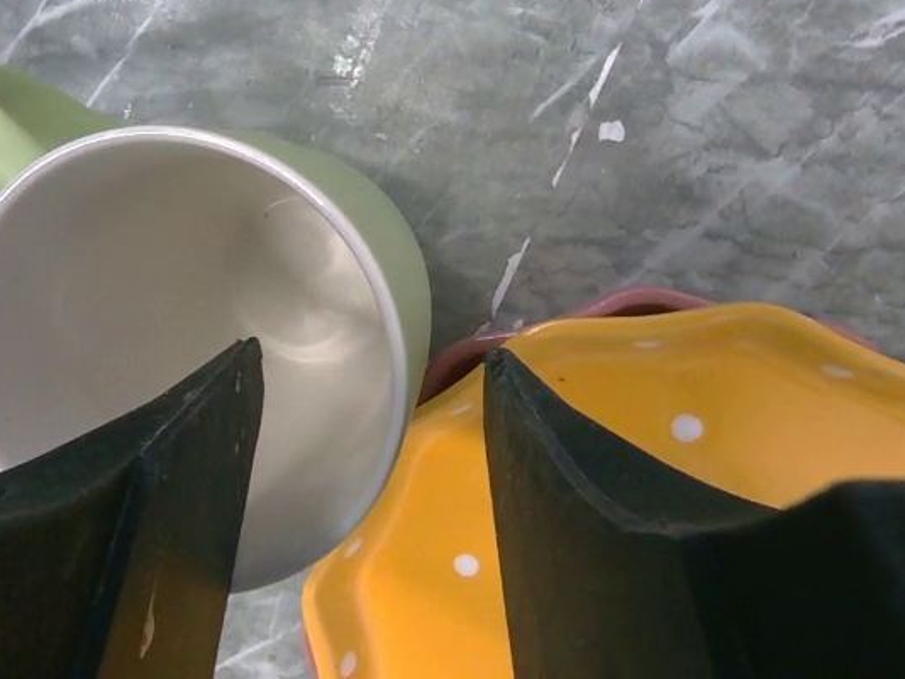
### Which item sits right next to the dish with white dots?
The green mug is next to the dotted dish.

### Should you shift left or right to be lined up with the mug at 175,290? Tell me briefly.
Hmm, left.

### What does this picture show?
A wrist or gripper camera looks down at a green mug with a pale interior beside a yellow-orange dish with white dots, on a scuffed grey surface, with dark gripper fingers in front.

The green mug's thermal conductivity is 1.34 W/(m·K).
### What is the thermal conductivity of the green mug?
1.34 W/(m·K)

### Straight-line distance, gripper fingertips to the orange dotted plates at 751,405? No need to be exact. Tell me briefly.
Close to 10 cm.

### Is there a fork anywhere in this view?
No, there isn't.

